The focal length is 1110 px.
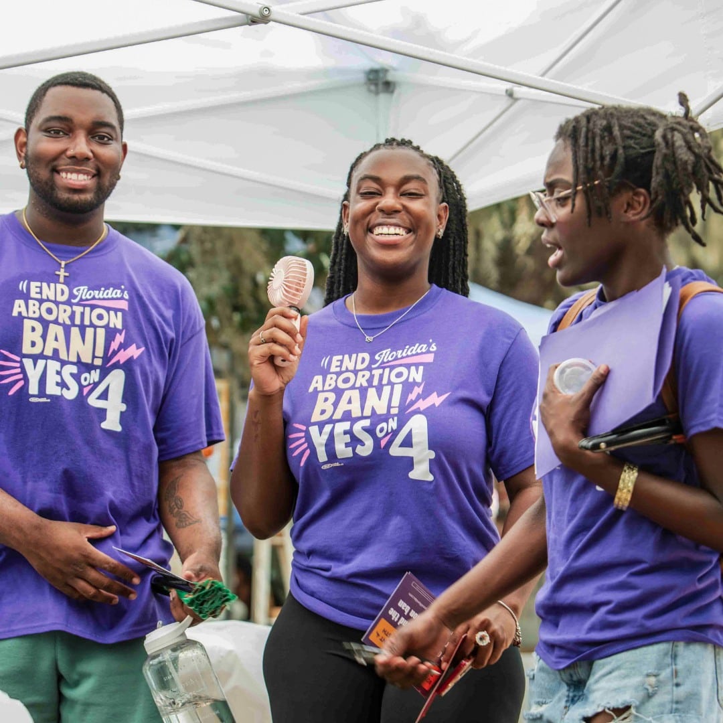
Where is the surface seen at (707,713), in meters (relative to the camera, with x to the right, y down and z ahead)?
(0.63, 0.65, 2.03)

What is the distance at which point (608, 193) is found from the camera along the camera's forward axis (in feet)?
7.34

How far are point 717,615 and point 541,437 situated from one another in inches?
19.8

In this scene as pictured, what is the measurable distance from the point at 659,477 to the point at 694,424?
0.13 meters

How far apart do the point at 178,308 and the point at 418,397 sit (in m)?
0.77

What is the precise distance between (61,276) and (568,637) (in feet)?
5.44

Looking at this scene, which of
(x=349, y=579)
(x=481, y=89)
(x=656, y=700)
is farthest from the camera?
(x=481, y=89)

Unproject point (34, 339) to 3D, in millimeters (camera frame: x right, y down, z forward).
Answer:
(-858, -57, 2898)

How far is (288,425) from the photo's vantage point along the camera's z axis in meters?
3.01

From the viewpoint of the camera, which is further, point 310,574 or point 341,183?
point 341,183

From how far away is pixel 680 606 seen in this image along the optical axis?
82.1 inches

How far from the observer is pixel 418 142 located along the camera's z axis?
483 centimetres

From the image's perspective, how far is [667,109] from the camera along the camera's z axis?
4.09 metres

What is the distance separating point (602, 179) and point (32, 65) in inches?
101

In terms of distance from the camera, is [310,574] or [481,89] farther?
[481,89]

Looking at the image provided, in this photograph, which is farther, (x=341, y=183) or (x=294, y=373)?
(x=341, y=183)

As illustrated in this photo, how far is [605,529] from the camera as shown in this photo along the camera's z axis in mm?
2188

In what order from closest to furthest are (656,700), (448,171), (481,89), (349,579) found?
(656,700)
(349,579)
(448,171)
(481,89)

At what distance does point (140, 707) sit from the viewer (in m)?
2.88

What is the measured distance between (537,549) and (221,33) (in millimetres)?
2652

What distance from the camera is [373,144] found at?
481 centimetres

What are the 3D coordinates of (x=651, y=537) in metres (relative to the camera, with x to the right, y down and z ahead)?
(0.56, 0.34, 2.13)

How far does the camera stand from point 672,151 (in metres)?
2.21
